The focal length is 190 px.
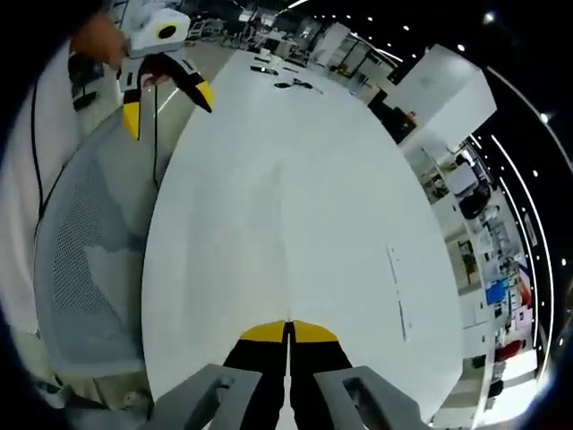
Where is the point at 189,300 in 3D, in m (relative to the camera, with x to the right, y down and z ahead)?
(-0.147, 0.107, 0.242)

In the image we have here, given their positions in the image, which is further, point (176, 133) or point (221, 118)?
point (221, 118)

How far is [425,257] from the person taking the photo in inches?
22.79

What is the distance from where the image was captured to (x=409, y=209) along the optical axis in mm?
674

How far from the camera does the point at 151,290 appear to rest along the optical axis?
0.724ft

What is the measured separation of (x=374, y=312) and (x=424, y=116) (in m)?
2.779

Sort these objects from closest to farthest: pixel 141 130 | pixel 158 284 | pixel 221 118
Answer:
pixel 158 284 < pixel 141 130 < pixel 221 118

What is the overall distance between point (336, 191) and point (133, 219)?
18.69 inches

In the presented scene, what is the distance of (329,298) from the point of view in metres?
0.342

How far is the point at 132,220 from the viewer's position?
9.50 inches

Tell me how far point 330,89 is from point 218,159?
121.4 centimetres

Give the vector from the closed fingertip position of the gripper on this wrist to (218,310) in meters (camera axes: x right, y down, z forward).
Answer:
(-0.116, 0.067, 0.127)

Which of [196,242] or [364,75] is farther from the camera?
[364,75]

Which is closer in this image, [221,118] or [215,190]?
[215,190]

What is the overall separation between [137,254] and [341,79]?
21.569 ft

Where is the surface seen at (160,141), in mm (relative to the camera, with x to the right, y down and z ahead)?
(-283, -196, 318)

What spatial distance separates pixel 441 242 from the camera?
0.732 m

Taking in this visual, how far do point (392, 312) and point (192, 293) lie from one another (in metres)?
0.451

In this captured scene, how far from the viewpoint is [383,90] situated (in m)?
2.390

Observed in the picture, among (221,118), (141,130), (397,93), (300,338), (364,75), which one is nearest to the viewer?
(300,338)

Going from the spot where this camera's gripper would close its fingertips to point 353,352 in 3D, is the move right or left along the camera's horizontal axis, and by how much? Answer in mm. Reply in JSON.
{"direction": "right", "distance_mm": 121}

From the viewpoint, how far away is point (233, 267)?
0.295m

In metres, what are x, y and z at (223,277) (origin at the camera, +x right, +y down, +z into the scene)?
(-0.102, 0.076, 0.281)

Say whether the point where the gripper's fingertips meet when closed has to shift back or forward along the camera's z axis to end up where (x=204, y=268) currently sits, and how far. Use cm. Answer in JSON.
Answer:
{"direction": "forward", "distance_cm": 14.7}

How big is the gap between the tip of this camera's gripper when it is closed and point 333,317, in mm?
242

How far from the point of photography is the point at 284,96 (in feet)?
2.211

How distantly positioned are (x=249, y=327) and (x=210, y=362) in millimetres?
86
